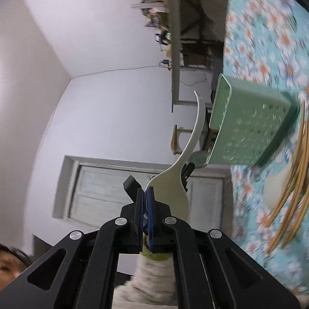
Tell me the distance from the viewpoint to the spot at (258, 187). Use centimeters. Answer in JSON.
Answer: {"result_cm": 29.3}
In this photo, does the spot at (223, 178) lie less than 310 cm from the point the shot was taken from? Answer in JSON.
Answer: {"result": true}
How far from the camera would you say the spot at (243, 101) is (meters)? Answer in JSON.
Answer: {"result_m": 0.172}
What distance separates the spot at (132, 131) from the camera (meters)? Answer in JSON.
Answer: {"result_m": 1.749}
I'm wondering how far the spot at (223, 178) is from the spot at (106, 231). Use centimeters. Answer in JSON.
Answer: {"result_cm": 189.4}
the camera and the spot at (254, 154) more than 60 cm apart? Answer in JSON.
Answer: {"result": false}
